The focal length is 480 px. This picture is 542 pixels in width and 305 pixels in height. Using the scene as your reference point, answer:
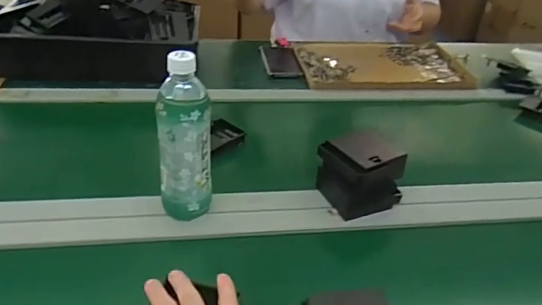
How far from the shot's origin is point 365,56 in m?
1.182

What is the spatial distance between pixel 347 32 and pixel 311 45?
0.453 feet

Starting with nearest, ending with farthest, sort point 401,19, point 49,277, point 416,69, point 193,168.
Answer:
1. point 193,168
2. point 49,277
3. point 416,69
4. point 401,19

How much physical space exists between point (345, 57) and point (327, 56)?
44 mm

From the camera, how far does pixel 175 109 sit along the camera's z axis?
0.554 m

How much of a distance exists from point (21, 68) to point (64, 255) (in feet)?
1.247

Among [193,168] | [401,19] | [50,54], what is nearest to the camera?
[193,168]

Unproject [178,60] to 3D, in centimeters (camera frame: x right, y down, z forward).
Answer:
(-10.5, -10.4, 54.3)

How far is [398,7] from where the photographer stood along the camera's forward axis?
1.289 m

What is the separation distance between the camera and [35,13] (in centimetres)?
96.5

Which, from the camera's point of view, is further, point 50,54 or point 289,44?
point 289,44

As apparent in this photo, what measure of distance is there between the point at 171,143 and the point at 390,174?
0.291 m

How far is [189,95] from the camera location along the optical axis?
567 mm

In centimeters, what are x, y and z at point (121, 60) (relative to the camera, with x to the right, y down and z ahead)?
(-30.7, -19.0, 99.1)

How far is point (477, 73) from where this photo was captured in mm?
1185

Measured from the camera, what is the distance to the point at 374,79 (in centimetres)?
108.3

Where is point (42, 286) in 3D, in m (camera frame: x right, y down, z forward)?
(-0.399, 0.234, 0.863)

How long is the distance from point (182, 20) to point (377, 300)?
28.23 inches

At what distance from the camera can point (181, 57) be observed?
21.40 inches

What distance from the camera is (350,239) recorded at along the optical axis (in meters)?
1.092

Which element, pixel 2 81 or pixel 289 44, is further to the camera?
pixel 289 44

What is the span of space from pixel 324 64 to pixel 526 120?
45.6cm

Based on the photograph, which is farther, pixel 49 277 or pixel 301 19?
pixel 301 19
